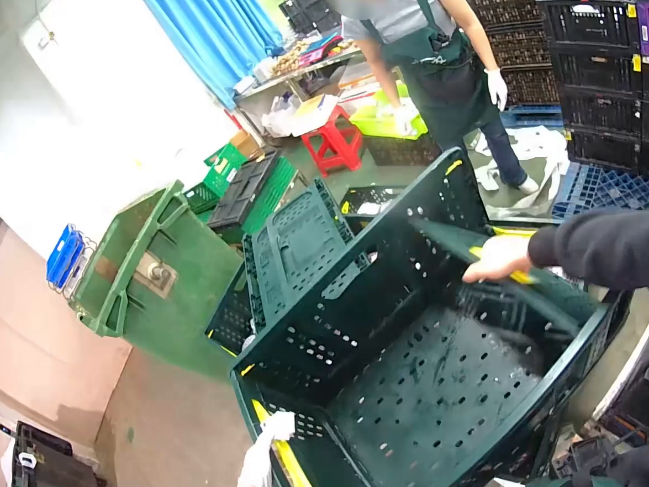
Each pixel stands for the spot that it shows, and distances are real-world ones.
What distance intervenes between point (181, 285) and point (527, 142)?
1912mm

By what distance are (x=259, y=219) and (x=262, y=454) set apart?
159.9cm

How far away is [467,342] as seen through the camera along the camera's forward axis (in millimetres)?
628

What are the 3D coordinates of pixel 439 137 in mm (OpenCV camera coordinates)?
(481, -460, 1353)

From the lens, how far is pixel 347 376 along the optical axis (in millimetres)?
722

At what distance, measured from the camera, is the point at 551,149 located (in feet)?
4.790

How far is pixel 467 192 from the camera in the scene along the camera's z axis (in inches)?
24.47

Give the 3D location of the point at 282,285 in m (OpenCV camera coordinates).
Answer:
(-0.130, 0.126, 1.021)

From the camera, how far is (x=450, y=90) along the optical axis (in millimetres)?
1110

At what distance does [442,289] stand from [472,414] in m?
0.290

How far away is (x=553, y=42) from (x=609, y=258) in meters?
1.135

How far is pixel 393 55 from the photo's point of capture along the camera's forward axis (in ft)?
3.421

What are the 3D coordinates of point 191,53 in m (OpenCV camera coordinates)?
(-1.314, -1.683, 2.596)

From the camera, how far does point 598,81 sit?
85.1cm

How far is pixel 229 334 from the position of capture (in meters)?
1.252

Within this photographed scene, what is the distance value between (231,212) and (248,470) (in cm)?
160.1

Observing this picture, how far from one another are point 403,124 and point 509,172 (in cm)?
59.3

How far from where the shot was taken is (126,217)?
1767 millimetres
